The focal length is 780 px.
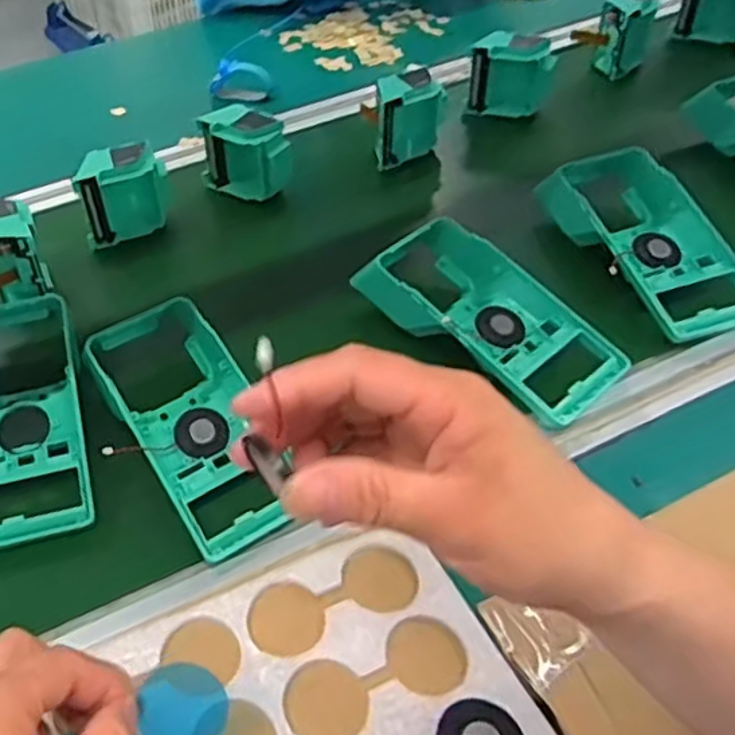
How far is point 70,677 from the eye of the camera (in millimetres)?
269

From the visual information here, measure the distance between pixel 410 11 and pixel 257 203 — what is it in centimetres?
46.5

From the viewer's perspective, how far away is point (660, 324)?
60.3cm

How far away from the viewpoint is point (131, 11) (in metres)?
2.401

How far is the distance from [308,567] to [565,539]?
15.7 cm

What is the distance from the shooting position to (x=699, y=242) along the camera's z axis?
65.6 centimetres

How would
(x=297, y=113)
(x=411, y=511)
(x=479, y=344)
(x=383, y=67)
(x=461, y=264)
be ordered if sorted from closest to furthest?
1. (x=411, y=511)
2. (x=479, y=344)
3. (x=461, y=264)
4. (x=297, y=113)
5. (x=383, y=67)

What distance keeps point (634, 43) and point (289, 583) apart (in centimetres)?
76.1

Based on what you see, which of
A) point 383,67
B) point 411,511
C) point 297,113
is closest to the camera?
point 411,511

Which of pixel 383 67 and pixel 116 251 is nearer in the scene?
pixel 116 251

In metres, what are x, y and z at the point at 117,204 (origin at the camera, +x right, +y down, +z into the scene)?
(-0.224, -0.146, 0.660)

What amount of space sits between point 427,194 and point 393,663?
0.523 m

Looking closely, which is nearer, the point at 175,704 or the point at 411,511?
the point at 411,511

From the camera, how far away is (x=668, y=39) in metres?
0.968

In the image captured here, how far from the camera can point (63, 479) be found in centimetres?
48.7

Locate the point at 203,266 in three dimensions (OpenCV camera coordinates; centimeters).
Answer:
(-15.7, -9.7, 71.9)

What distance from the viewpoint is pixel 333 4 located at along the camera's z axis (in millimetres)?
1020

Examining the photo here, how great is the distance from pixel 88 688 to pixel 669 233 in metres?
0.582

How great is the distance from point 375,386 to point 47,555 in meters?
0.324

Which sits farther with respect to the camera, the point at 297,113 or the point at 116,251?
the point at 297,113

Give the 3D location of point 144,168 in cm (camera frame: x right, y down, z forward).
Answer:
(-19.2, -17.1, 63.5)

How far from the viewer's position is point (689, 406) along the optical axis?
55.4 cm

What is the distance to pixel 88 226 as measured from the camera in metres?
0.637
